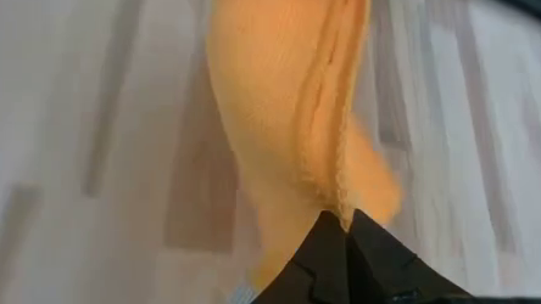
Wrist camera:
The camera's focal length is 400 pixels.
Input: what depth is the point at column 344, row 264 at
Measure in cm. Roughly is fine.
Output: About 7 cm
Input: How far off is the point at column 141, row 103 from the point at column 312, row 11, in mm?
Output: About 178 mm
